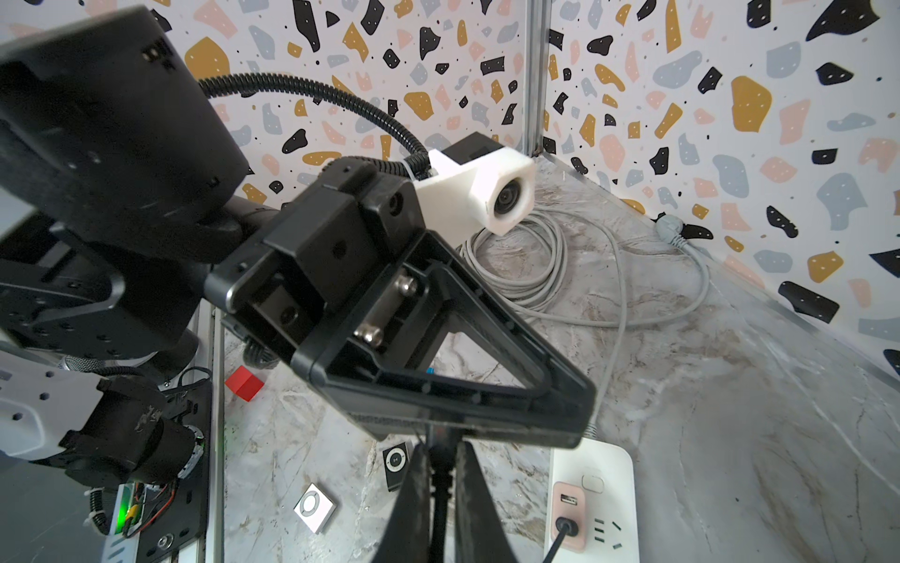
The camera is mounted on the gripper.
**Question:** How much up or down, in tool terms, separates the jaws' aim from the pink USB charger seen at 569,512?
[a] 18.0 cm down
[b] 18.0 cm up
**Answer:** [a] 18.0 cm down

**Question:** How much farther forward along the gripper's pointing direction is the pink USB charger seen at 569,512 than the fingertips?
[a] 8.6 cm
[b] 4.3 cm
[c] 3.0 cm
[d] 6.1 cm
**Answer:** [a] 8.6 cm

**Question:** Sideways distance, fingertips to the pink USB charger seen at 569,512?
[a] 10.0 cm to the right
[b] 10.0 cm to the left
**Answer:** [a] 10.0 cm to the right

